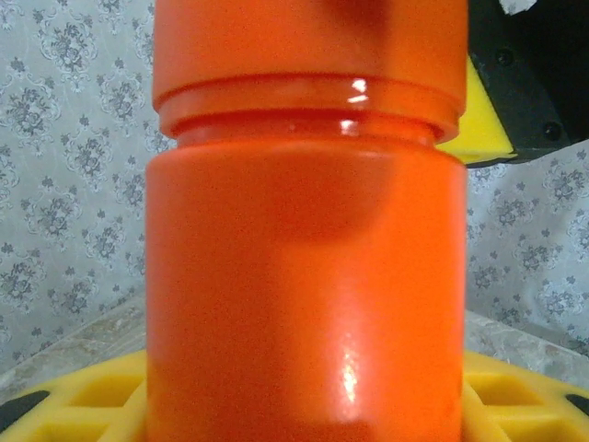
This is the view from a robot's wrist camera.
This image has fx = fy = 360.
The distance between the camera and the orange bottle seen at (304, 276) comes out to 4.8 centimeters.
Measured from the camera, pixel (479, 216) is 61.5 centimeters away.
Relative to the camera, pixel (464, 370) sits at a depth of 6.9 centimeters.
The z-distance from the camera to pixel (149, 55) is 49.8 centimeters.
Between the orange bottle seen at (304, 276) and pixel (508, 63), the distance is 10.4 centimeters.
